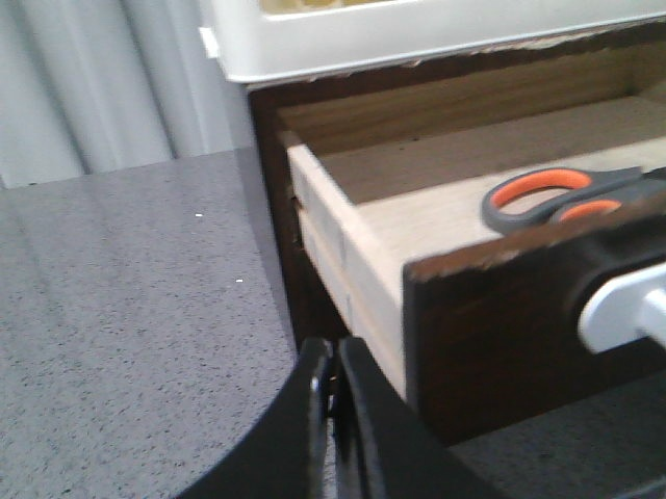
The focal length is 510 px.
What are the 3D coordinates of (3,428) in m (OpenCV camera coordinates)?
(-0.222, 0.135, 0.348)

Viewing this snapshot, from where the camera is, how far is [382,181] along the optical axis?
32.9 centimetres

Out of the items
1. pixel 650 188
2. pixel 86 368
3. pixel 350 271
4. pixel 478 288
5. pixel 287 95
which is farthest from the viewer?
pixel 86 368

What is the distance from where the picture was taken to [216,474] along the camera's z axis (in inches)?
2.53

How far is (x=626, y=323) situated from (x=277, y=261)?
180 millimetres

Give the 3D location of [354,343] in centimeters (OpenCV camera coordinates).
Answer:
(0.4, 2.4, 10.8)

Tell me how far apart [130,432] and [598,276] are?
0.301 m

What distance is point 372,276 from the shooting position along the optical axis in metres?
0.171

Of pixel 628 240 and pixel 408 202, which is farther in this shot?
pixel 408 202

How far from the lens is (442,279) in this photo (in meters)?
0.136

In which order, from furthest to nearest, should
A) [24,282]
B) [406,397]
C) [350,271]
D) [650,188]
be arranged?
1. [24,282]
2. [650,188]
3. [350,271]
4. [406,397]

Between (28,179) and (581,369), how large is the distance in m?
0.745

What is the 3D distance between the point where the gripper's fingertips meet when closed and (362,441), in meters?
0.042

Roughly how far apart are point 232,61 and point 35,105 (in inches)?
21.31

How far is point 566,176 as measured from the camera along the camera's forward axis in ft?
0.978

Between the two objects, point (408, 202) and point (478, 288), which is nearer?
point (478, 288)

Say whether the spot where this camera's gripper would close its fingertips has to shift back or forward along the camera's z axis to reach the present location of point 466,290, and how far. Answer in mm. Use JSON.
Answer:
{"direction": "forward", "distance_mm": 25}

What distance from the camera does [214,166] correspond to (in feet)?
2.348

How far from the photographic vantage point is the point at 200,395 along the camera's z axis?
1.169ft

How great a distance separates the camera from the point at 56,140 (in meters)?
0.695

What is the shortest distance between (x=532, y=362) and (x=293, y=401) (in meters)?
0.110

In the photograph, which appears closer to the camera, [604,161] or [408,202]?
[408,202]

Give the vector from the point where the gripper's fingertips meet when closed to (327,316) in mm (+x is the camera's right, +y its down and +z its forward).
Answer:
(-3, 20, 196)

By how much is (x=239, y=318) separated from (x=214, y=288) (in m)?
0.055

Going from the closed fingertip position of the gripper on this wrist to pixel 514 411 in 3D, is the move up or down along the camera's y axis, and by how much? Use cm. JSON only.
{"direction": "down", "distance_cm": 2.9}

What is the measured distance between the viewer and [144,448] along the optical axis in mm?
323

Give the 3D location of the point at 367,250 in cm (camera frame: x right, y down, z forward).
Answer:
(1.2, 0.7, 17.8)
